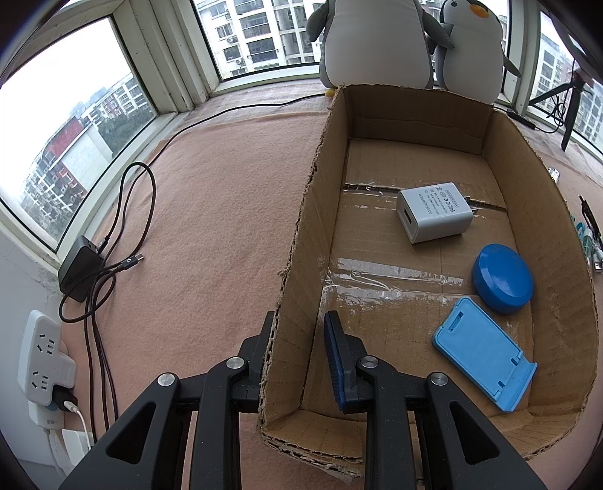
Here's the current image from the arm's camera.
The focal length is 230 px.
Based on this photo, what's the distance between the white charger at (433, 211) and the surface at (124, 236)? Tell me briefly.
~306 mm
Find a blue phone stand. Give the pixel, then the depth in mm.
(484, 352), 93 mm
farther from camera: the surface at (492, 186) or the surface at (303, 217)? Tell me briefly.
The surface at (492, 186) is further.
